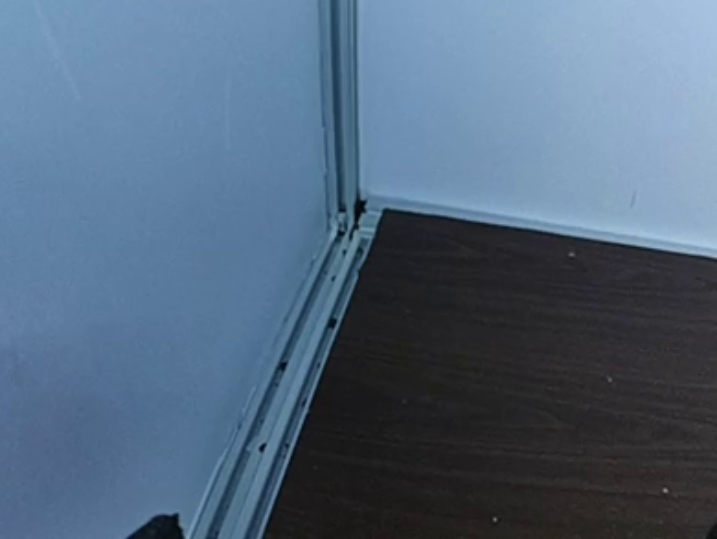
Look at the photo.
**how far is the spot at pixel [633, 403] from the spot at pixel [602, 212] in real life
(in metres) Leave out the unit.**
0.24

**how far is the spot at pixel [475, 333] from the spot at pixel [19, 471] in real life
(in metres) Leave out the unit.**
0.38

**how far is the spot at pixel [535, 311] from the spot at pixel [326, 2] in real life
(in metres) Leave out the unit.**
0.34

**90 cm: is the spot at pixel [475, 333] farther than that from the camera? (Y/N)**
N

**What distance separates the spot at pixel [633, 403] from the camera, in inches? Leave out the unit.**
18

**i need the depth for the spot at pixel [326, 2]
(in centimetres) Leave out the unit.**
53

